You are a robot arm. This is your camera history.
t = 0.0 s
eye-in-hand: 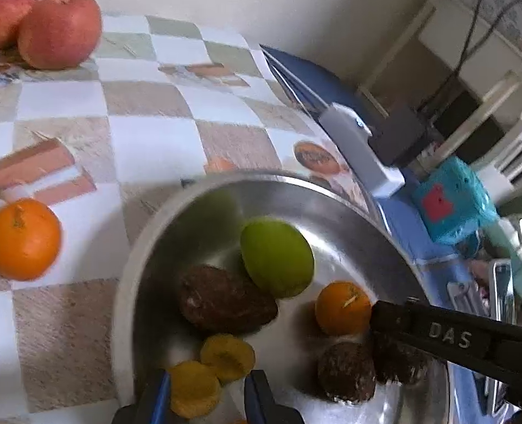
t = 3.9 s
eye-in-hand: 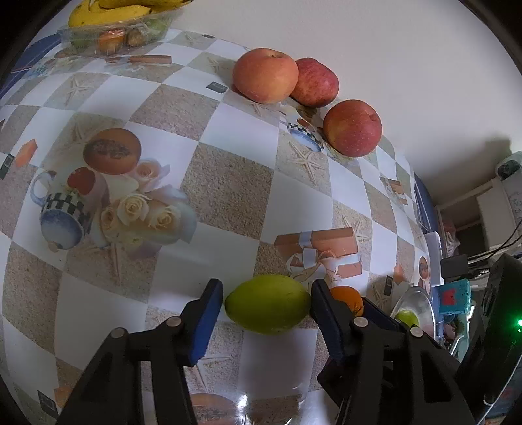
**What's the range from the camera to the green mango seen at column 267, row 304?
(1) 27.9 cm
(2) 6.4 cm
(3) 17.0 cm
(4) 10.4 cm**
(4)

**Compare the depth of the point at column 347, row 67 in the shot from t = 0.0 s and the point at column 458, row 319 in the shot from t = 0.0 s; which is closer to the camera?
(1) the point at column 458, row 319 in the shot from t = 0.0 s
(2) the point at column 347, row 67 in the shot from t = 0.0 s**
(1)

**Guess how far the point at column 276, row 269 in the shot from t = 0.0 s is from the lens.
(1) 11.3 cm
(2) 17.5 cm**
(2)

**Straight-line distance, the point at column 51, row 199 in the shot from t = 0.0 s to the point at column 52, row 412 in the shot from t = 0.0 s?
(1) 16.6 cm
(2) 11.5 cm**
(2)

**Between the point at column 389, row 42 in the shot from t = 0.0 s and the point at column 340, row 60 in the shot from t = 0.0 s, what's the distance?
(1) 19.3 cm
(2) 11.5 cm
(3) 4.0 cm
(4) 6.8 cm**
(2)

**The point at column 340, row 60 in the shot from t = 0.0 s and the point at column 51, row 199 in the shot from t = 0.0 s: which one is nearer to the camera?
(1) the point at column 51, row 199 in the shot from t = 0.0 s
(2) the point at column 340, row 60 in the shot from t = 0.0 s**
(1)

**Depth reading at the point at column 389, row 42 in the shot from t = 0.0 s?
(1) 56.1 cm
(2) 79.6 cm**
(1)

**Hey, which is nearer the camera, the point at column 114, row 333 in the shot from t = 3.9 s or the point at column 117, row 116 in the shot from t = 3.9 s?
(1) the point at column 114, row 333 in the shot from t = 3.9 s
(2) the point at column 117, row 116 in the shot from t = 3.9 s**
(1)

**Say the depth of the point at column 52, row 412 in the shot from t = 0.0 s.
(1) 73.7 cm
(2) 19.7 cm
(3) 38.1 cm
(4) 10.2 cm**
(4)

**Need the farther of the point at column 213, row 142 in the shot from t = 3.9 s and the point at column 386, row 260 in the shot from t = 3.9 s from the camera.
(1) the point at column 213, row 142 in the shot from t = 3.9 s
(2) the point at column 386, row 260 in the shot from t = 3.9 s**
(2)

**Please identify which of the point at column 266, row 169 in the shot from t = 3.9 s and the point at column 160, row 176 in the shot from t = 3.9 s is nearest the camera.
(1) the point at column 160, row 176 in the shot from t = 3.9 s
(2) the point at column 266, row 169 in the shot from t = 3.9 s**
(1)

